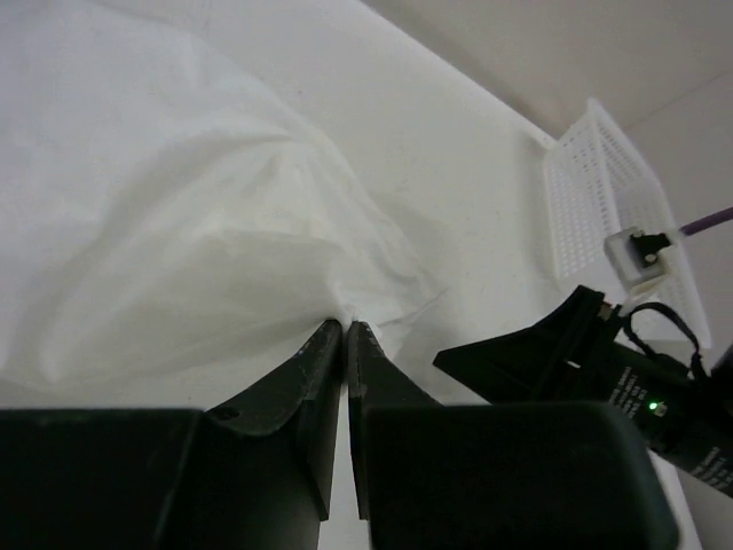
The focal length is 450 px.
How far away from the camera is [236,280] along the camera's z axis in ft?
0.981

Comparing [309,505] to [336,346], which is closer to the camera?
[309,505]

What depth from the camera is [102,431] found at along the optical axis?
0.109 feet

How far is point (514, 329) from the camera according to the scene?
1.647 feet

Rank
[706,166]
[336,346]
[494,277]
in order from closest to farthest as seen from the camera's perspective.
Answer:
[336,346] → [494,277] → [706,166]

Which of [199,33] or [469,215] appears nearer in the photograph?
[199,33]

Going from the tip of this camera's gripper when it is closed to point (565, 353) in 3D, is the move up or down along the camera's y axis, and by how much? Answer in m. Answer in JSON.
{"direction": "down", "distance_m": 0.030}

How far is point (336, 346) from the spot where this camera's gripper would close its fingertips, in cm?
1.7

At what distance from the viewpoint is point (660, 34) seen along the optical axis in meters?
0.654

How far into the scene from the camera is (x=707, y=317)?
69.2 cm

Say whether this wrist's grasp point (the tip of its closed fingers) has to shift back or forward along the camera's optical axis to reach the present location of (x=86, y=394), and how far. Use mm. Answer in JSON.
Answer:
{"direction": "forward", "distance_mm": 75}

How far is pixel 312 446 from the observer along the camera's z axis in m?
0.087

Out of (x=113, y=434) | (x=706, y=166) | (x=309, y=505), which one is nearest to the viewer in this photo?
(x=113, y=434)

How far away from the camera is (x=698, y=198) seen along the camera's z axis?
73.6 centimetres

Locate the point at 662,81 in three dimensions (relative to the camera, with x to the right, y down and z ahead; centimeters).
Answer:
(51.2, -33.5, 74.3)

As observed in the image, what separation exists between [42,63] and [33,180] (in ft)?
0.269

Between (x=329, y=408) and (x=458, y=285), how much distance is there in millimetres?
362

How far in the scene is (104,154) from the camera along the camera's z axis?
0.273 metres

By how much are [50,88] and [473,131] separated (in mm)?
494

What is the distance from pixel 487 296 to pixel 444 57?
0.398 m

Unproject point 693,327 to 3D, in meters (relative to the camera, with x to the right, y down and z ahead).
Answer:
(0.483, 0.066, 0.635)

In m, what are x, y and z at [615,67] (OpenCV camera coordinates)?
(0.413, -0.343, 0.707)

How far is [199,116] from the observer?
32.9cm

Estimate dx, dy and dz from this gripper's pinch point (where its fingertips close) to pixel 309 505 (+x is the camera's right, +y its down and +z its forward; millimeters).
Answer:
(-5, 27, -63)

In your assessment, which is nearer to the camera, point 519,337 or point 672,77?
point 519,337

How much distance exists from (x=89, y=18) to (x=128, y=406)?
25.9cm
